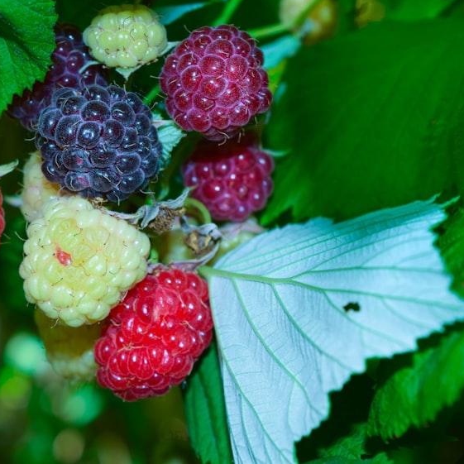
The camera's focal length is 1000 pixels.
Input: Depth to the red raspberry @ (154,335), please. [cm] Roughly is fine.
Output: 11cm
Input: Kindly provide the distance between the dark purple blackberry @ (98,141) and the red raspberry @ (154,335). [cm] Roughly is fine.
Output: 2cm
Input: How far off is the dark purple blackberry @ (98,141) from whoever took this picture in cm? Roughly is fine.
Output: 10cm
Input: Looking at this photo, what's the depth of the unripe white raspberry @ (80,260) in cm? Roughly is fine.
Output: 10cm
